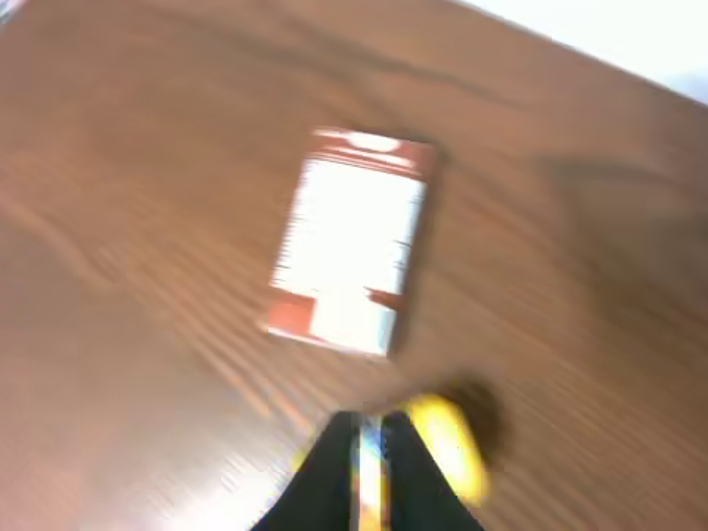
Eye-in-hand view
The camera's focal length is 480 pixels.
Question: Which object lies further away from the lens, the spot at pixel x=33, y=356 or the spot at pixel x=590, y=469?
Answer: the spot at pixel x=33, y=356

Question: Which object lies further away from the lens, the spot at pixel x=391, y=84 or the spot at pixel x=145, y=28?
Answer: the spot at pixel x=145, y=28

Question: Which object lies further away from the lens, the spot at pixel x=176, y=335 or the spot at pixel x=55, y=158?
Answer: the spot at pixel x=55, y=158

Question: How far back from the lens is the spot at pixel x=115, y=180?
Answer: 15.8 in

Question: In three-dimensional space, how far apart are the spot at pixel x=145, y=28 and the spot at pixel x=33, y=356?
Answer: 11.9 in

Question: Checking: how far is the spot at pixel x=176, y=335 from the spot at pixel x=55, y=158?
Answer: 8.0 in

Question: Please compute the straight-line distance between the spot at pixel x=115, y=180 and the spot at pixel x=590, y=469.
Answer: 16.1 in

